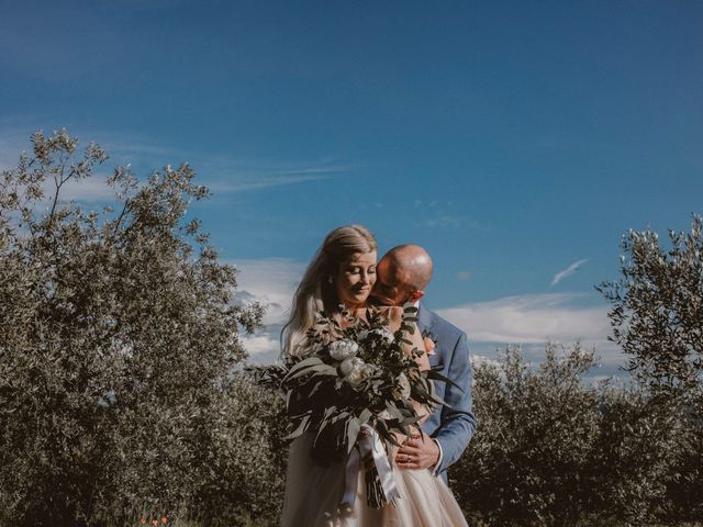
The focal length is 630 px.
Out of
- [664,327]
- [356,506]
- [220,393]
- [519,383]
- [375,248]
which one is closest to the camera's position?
[356,506]

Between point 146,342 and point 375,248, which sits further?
point 146,342

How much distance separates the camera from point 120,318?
11.0 metres

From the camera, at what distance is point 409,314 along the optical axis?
371 cm

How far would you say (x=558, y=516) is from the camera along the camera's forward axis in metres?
14.4

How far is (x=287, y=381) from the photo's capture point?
3562mm

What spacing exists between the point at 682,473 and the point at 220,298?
34.8 feet

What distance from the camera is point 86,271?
431 inches

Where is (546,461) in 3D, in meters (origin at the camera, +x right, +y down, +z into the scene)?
(4.41, 4.49, 14.23)

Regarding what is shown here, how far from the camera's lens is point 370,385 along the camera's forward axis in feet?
11.4

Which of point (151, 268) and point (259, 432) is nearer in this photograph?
point (151, 268)

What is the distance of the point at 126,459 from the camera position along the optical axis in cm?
1073

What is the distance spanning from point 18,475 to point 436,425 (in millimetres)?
9730

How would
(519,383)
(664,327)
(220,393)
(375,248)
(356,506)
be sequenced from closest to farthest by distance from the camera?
(356,506) < (375,248) < (664,327) < (220,393) < (519,383)

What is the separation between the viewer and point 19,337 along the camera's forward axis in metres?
9.53

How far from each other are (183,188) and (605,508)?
38.1 feet

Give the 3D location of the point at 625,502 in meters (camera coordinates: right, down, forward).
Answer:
(5.95, 5.18, 13.64)

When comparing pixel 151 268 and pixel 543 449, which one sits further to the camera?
pixel 543 449

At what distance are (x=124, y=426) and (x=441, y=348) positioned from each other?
8.26 meters

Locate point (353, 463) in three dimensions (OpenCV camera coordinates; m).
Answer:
(0.01, 1.12, 3.51)

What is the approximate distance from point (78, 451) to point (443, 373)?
887cm

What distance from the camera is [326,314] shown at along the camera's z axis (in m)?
4.14

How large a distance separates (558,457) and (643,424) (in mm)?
1950
